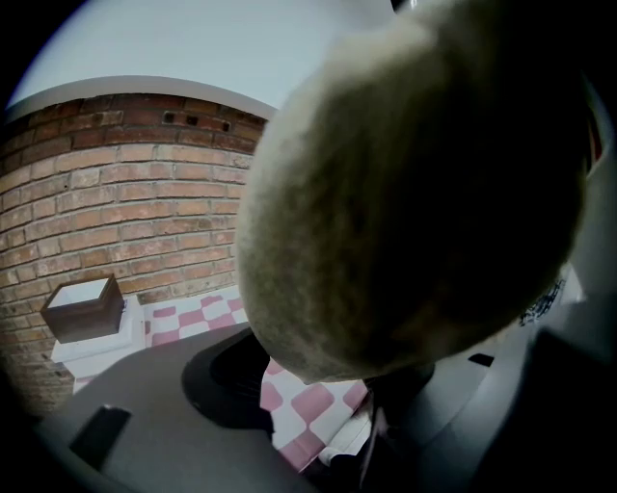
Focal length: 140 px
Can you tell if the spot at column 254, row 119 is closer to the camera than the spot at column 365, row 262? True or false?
False.
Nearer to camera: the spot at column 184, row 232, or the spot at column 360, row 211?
I'd say the spot at column 360, row 211.
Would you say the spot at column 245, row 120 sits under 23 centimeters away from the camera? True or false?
False.
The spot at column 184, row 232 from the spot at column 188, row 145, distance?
~28.4 centimeters
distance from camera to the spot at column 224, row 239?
Looks like 51.4 centimeters.
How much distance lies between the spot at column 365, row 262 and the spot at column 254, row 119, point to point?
Roughly 66.7 centimeters.
